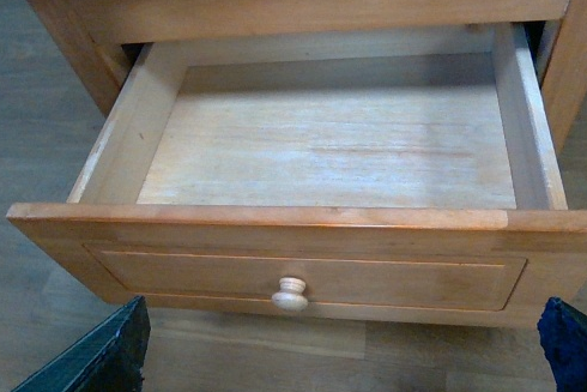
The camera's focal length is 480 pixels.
### Tell the distance of the fingers tips to the drawer at (308, 218). I need it in cm.
about 18.3 centimeters

